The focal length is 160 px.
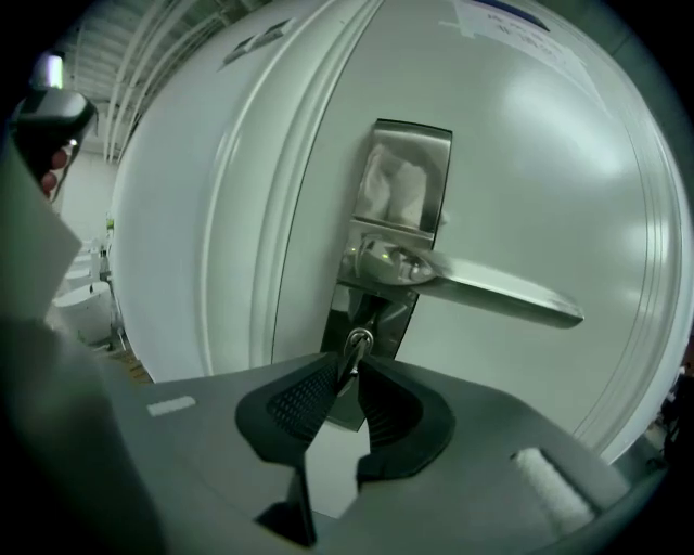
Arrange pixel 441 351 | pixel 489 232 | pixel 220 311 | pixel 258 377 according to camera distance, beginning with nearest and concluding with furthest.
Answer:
pixel 258 377
pixel 489 232
pixel 441 351
pixel 220 311

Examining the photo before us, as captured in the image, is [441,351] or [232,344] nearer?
[441,351]

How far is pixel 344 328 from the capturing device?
13.7 cm

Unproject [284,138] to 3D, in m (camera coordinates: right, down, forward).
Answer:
(-0.062, -0.134, 0.126)

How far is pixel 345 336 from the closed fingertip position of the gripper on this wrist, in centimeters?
3.4

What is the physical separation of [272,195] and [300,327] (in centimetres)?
12.9

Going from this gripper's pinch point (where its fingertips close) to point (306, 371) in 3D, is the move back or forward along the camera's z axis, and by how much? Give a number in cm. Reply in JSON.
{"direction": "back", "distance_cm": 3.1}

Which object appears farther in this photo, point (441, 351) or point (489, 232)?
point (441, 351)

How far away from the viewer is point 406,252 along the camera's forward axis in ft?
0.375

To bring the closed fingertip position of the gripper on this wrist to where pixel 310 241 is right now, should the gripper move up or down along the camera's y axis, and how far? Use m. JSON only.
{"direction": "up", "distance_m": 0.083}

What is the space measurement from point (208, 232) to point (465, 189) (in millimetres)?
253

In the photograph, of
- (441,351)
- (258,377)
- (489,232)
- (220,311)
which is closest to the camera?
(258,377)

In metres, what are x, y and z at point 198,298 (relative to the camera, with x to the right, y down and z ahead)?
(-0.200, 0.031, 0.173)

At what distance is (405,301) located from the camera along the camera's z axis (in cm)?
11.8

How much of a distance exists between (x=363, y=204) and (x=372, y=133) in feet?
0.211

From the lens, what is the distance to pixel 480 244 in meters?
0.102

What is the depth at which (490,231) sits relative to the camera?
9.8cm

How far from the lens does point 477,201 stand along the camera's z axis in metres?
0.098

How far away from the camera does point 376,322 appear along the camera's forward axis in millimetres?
126

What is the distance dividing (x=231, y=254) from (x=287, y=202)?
8.4cm

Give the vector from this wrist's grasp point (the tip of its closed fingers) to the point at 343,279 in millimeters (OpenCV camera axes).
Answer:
(3, -50, 23)

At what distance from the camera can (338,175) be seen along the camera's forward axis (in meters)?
0.123

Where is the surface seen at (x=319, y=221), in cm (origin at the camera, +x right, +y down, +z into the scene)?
(-2.5, -4.6, 13.3)

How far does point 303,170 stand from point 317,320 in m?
0.137

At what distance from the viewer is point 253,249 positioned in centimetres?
15.0

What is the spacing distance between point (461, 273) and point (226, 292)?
0.758 feet

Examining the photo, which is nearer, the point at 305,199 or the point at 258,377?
the point at 258,377
